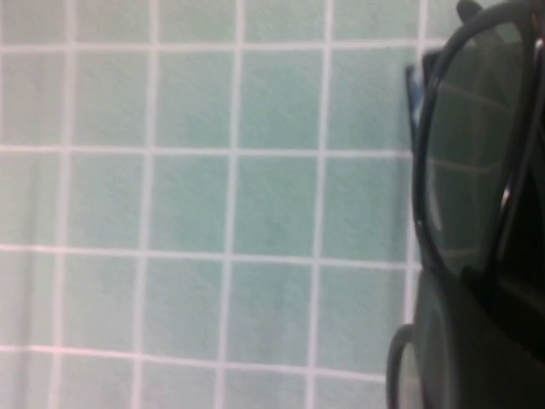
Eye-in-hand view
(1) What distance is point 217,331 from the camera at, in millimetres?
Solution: Maybe 231 millimetres.
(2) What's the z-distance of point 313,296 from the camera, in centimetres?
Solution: Looks like 22.6 centimetres.
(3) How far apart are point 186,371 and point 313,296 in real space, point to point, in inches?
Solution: 2.6 inches
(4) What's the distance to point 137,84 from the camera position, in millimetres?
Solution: About 240 millimetres.
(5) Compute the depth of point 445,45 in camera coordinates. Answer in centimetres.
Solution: Around 22.0 centimetres.
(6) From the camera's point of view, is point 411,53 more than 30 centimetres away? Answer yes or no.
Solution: no
